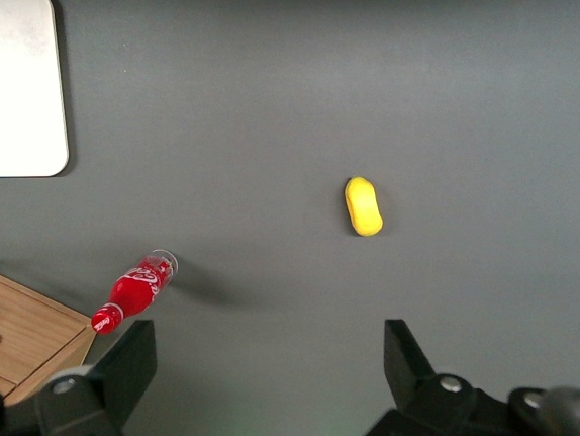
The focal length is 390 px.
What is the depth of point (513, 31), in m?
0.547
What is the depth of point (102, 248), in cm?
60.6
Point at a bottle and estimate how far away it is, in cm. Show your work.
Position in the image: (135, 289)
Endpoints: (119, 278), (147, 306)
Span in the image = sqrt((147 - 119)^2 + (306 - 278)^2) = 40 px
Actual span: about 5.0 cm
Distance from the camera = focal length * actual span / span in the image = 390 * 5.0 / 40 = 48.8 cm
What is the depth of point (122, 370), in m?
0.113
